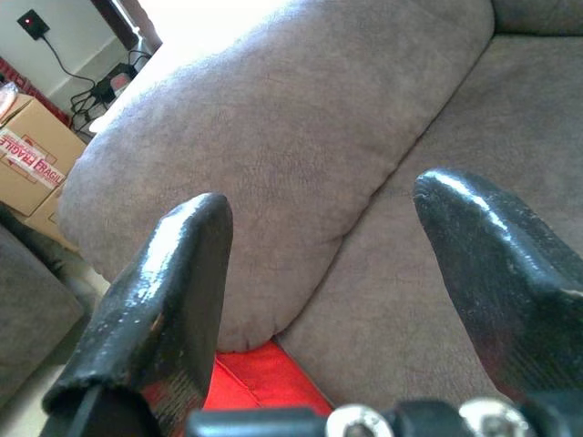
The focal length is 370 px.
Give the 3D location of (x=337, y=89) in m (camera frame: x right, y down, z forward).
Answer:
(0.044, -0.117, 0.346)

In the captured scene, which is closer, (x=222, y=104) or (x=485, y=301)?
(x=485, y=301)

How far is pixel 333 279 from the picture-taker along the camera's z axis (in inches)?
13.73

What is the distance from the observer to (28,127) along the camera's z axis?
85.0 centimetres

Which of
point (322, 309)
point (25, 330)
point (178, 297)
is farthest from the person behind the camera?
point (25, 330)

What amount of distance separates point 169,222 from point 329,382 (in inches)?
11.66

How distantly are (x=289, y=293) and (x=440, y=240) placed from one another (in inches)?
9.57

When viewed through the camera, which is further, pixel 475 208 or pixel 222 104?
pixel 222 104

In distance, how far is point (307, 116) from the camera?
1.089ft

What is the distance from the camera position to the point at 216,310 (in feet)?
0.275

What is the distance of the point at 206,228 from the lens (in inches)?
3.01

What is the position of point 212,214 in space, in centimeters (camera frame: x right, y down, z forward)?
(-1.8, 0.0, 8.3)

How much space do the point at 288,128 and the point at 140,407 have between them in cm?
28.6

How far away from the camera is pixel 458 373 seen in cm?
27.5

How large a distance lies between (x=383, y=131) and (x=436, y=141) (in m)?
0.068

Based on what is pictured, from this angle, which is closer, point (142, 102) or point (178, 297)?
point (178, 297)

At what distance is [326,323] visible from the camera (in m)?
0.335

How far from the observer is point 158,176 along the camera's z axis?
30.7 cm

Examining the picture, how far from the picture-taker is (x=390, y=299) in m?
0.319

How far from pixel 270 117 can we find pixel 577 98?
306mm

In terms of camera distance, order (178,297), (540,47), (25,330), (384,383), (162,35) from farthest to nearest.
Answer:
(162,35) → (25,330) → (540,47) → (384,383) → (178,297)

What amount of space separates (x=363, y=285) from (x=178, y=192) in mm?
182

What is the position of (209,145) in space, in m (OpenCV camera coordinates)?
(-0.070, -0.058, 0.314)
